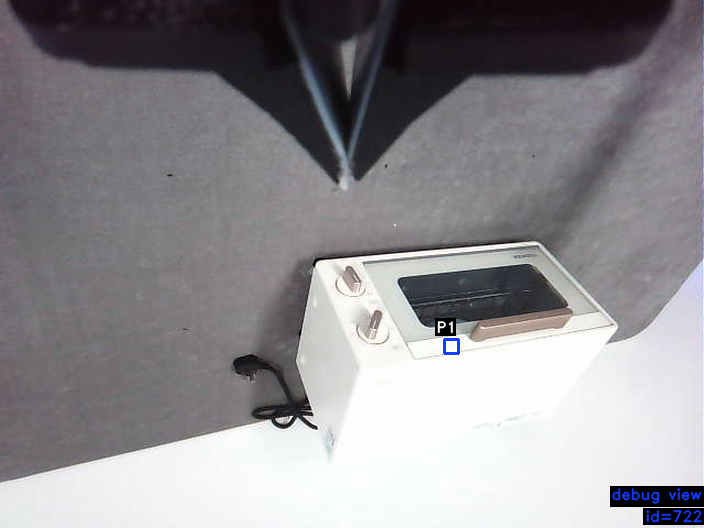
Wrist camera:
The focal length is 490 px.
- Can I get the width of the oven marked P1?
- The oven marked P1: about 251mm.
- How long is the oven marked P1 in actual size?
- I'd guess 425mm.
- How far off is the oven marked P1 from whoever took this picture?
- About 557mm.
